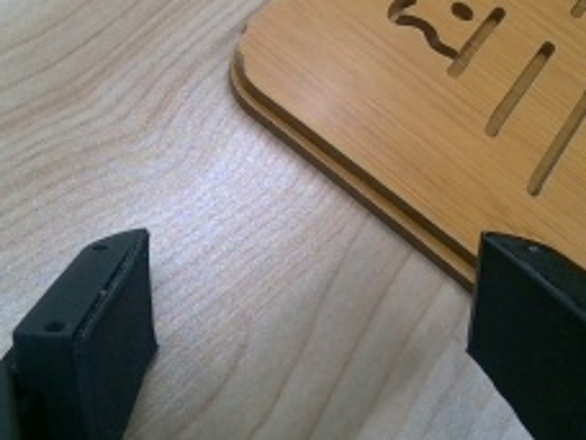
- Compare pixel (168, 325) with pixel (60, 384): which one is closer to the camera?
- Pixel (60, 384)
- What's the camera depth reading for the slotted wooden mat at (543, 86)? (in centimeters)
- Around 13.8 cm
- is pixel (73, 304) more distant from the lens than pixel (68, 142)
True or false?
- False
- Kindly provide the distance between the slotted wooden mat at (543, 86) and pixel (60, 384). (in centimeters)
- Around 12.6 cm
